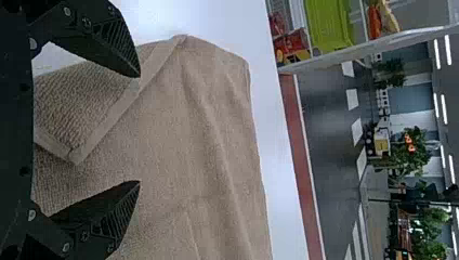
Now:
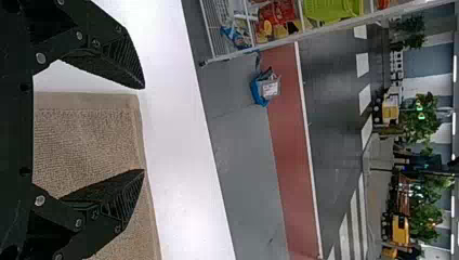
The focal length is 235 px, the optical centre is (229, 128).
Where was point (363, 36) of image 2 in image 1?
[351, 74]
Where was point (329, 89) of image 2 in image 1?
[325, 119]
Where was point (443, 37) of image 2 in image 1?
[421, 77]
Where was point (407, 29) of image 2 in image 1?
[389, 70]
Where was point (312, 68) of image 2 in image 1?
[309, 100]
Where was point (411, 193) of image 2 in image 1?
[411, 228]
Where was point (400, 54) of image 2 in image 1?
[385, 92]
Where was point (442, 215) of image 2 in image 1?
[445, 250]
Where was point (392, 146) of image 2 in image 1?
[387, 179]
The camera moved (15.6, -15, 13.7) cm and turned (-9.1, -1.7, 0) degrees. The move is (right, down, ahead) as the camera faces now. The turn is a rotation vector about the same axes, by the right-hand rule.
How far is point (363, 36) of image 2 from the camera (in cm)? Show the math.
Same point in image 1: (351, 74)
Lens distortion: small
With the camera's turn undone = (351, 74) rotated by (9.1, 1.7, 0) degrees = (367, 32)
Parallax in x = 367 - 363 = 4 px, too small to triangulate
Estimated depth ~ 636.9 cm
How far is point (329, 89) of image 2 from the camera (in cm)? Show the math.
Same point in image 1: (325, 119)
Lens distortion: small
With the camera's turn undone = (325, 119) rotated by (9.1, 1.7, 0) degrees = (335, 81)
Parallax in y = 81 - 89 = -8 px, too small to triangulate
Estimated depth ~ 372.0 cm
